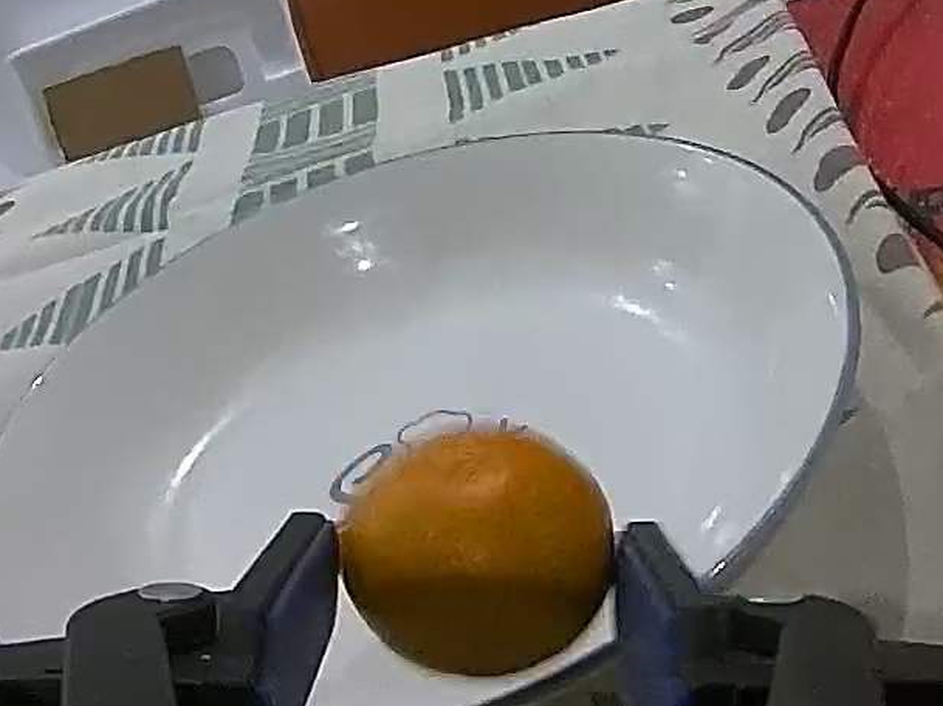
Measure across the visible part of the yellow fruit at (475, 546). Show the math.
Real size ≈ 2.7 cm
Edge pixels: (475, 431), (475, 674)
Size in the image = 674 - 431 = 243 px
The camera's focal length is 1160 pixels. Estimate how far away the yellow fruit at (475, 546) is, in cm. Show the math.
Distance = focal length · real size / size in the image = 1160 · 2.7 / 243 = 12.9 cm
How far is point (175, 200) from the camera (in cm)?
45.9
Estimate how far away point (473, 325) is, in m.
0.31
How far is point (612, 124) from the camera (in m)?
0.41
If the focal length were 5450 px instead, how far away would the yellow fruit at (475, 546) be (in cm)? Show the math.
Distance = focal length · real size / size in the image = 5450 · 2.7 / 243 = 60.6 cm
